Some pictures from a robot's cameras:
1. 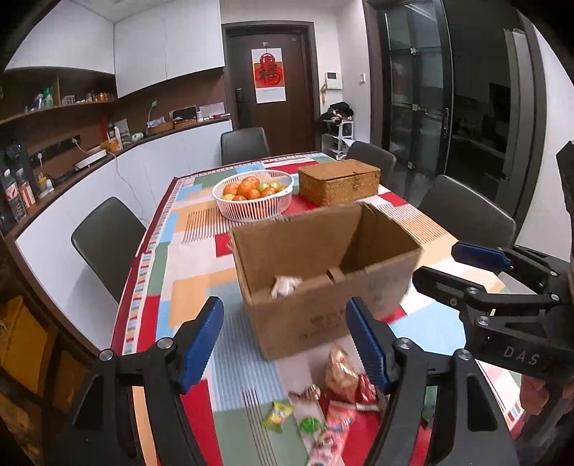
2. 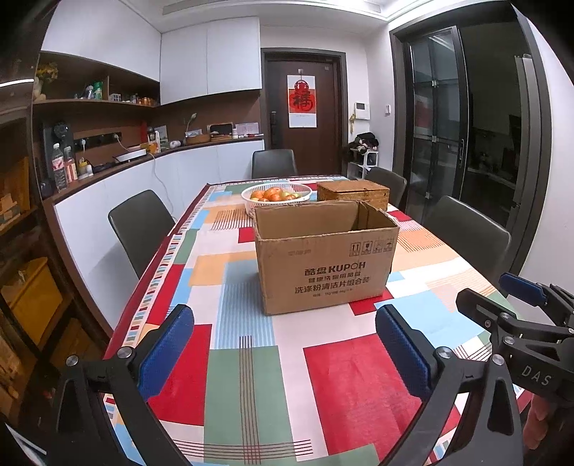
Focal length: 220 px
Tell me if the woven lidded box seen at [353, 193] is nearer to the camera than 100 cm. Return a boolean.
True
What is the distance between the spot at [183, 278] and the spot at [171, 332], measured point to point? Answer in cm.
43.2
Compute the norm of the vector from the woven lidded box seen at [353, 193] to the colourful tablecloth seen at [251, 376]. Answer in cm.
64.2
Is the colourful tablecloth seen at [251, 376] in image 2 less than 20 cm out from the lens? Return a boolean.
False
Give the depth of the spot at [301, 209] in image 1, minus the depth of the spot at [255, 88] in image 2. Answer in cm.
-101.6
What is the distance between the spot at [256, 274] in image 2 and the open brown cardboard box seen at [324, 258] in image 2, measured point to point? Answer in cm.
20.6
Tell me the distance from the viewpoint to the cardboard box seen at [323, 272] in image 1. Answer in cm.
42.3
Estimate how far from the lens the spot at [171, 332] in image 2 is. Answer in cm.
8.3
